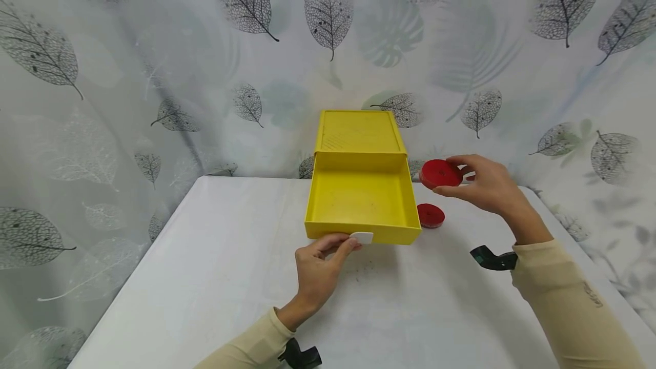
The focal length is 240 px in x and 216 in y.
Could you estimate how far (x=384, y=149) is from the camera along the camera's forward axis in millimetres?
502

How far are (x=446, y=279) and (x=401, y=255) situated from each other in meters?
0.100

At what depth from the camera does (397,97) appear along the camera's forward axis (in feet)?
1.962

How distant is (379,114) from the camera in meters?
0.605

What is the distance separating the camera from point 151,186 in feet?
1.902

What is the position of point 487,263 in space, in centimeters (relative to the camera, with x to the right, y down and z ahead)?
(24.7, 13.4, 37.0)

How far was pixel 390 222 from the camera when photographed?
1.456ft

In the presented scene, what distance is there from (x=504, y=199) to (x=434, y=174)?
0.123m

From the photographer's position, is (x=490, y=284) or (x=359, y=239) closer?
(x=359, y=239)

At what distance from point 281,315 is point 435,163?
39.3 centimetres

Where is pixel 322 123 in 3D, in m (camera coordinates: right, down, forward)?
(-0.008, -0.161, 0.577)

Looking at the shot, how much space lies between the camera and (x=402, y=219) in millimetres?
451

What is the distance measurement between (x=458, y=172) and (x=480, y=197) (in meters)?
0.100

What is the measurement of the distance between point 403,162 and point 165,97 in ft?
1.893

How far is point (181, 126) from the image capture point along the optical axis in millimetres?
639

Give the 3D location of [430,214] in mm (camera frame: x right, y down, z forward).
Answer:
(264, 85, 613)

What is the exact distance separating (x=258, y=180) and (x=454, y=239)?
0.563 m

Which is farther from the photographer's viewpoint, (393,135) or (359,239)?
(393,135)

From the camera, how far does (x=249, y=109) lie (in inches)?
25.19

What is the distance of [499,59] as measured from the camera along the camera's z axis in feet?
1.677
